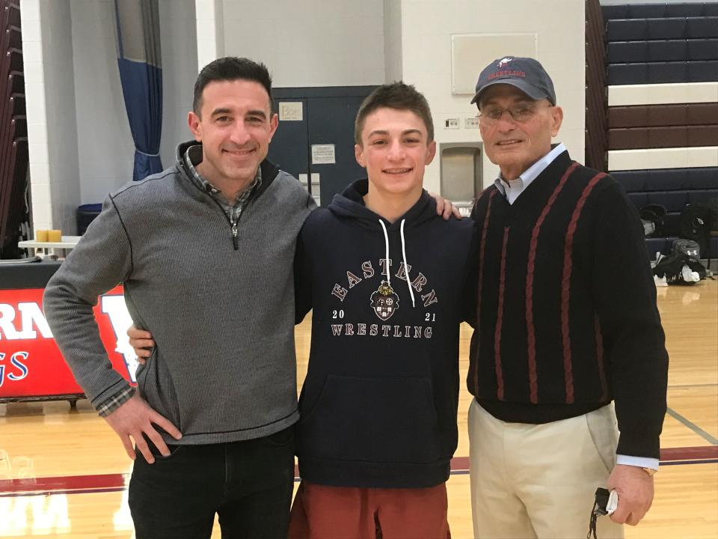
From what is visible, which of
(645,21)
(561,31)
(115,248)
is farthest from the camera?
(645,21)

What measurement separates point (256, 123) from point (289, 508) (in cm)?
98

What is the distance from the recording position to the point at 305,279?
1.95m

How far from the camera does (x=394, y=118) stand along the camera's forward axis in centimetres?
187

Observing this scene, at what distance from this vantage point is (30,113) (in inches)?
309

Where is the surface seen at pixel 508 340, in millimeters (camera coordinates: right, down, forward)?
(365, 174, 1831)

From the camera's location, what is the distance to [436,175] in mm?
8516

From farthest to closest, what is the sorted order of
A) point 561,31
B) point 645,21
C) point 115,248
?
1. point 645,21
2. point 561,31
3. point 115,248

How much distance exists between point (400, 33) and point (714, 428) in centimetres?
552

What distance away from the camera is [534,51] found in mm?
8375

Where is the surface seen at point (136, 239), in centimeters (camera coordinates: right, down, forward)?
(-53, -7, 179)

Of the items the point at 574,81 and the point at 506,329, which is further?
the point at 574,81

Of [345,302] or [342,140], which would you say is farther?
[342,140]

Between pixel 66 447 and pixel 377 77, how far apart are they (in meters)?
6.49

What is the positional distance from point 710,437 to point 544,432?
299cm

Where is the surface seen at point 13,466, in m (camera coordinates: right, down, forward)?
(-1.86, 1.06, 4.04)

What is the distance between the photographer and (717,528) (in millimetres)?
3180

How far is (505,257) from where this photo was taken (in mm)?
1832

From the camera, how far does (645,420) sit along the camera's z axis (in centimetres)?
171

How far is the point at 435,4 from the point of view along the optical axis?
8328 mm

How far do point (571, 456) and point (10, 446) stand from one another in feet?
12.0

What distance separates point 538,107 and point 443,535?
110 cm
